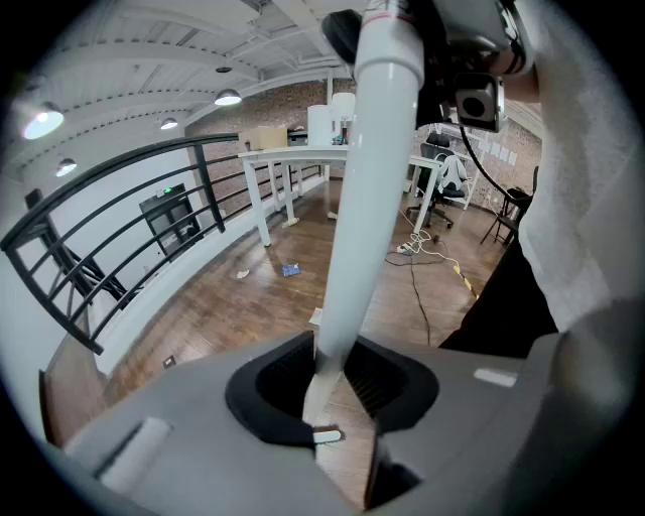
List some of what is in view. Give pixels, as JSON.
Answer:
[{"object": "white pole", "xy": [352, 243]}]

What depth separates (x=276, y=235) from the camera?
1.493 metres

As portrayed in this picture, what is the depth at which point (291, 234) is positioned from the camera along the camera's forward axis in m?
1.503

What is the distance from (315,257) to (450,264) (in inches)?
47.87

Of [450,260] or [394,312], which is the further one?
[450,260]

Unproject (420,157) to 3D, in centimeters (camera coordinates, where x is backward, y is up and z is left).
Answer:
(-117.6, 93.1, -90.4)

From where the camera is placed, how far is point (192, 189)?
0.940m

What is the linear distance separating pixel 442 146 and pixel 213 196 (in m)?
2.980

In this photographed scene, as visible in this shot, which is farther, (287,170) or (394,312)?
(287,170)

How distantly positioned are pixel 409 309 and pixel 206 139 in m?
1.969

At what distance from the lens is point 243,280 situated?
1003 mm

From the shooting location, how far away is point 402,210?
211.9 cm

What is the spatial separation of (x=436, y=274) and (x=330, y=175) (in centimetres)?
346.5

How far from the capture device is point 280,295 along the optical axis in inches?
35.85

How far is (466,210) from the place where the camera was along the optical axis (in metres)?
2.484

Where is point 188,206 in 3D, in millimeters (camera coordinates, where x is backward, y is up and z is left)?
(-4929, 2035, 5685)

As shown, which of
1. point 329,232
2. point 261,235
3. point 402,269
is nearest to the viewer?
point 402,269

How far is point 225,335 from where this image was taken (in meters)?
0.681
